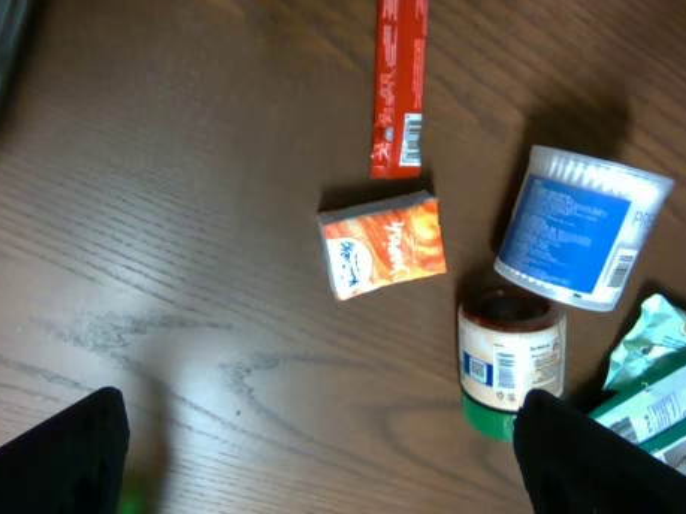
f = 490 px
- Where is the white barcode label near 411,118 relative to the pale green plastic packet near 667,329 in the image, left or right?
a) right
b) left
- b
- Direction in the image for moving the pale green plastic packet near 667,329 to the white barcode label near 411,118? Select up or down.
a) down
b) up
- b
